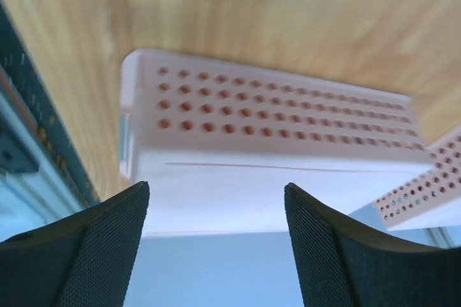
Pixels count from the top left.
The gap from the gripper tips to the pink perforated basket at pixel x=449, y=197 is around 39.3 centimeters.
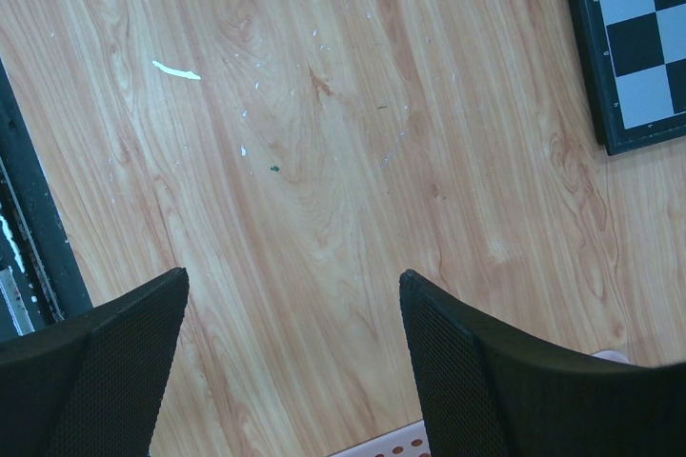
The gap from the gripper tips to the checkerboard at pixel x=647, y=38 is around 30.6 centimeters.
